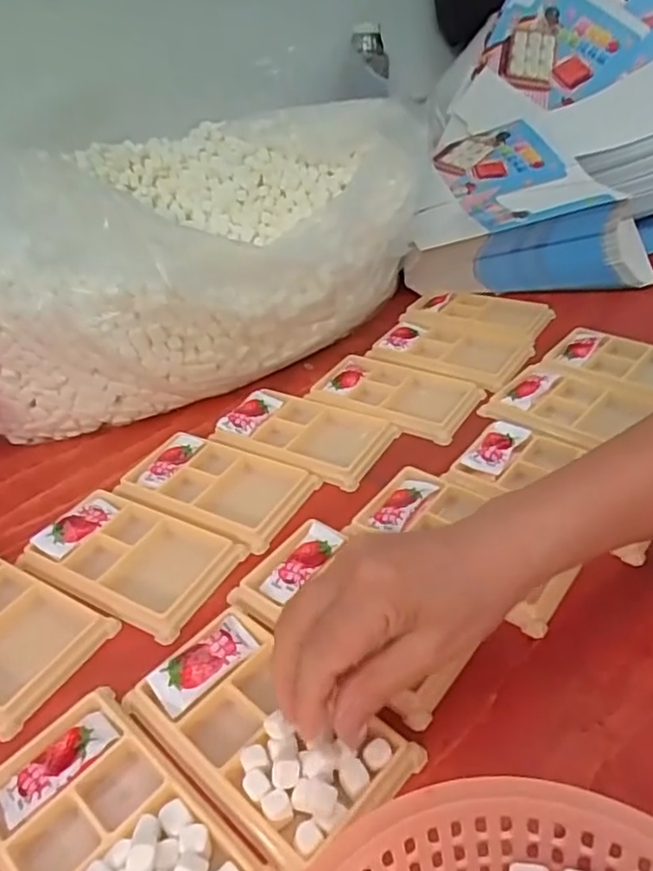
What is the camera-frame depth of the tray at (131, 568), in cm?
41.7
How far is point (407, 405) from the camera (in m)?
0.54
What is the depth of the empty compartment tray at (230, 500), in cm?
46.9
